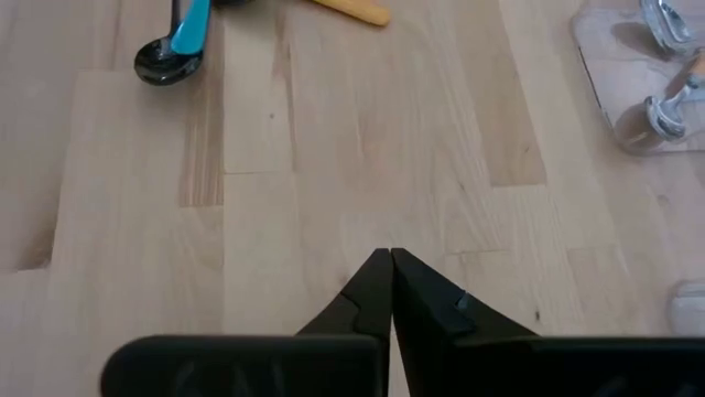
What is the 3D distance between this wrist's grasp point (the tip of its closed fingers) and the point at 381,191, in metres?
0.137

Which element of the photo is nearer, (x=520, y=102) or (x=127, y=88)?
(x=127, y=88)

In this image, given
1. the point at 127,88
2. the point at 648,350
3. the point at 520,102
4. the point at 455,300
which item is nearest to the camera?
the point at 648,350

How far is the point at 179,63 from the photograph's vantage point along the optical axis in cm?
22.8

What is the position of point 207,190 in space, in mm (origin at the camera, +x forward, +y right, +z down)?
(225, -92, -6)

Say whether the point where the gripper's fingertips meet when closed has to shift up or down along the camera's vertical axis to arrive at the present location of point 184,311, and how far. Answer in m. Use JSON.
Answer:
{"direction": "down", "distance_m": 0.045}

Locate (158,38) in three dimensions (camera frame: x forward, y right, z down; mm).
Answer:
(252, -139, -115)

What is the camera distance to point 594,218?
0.265 meters

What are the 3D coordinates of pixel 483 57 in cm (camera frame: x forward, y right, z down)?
(29.4, 10.7, -11.7)

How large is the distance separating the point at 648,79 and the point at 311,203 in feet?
1.053

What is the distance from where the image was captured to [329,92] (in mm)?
261

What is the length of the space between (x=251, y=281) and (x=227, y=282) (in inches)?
0.55

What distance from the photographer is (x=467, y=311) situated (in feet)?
0.218

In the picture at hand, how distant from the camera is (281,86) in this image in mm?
256

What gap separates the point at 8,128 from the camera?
21.8 cm

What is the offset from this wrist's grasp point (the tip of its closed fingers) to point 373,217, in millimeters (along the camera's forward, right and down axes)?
(128, 3, -7)

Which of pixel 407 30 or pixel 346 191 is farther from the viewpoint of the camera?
pixel 407 30

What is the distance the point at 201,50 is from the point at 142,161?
8.6 centimetres

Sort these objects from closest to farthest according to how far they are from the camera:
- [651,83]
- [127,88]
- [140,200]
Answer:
[140,200] < [127,88] < [651,83]

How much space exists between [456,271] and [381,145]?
0.101 m

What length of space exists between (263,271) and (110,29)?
7.99 inches

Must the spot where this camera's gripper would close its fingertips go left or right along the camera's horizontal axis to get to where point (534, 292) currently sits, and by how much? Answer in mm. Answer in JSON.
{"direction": "right", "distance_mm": 111}

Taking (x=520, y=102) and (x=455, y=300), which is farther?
(x=520, y=102)

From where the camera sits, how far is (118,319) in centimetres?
19.6

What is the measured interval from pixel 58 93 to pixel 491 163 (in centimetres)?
29.8

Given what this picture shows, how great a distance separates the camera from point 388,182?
0.247 metres

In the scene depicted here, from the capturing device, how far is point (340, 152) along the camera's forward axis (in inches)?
9.76
